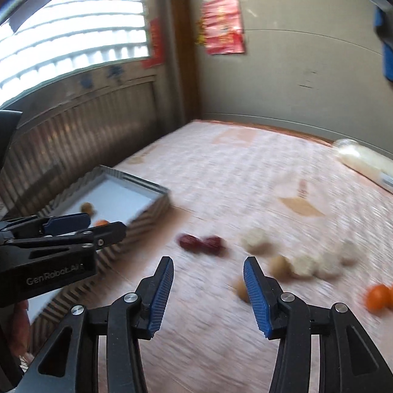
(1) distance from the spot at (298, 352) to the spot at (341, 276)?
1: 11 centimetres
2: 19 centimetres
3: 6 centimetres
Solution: 2
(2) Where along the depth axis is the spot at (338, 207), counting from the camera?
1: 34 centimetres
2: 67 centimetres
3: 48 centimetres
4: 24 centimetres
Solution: 4
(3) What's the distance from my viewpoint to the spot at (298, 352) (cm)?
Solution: 4 centimetres.
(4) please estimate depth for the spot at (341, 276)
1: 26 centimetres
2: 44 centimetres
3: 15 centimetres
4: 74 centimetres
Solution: 3
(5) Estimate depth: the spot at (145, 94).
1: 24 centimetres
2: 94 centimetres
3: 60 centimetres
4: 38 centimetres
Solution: 3
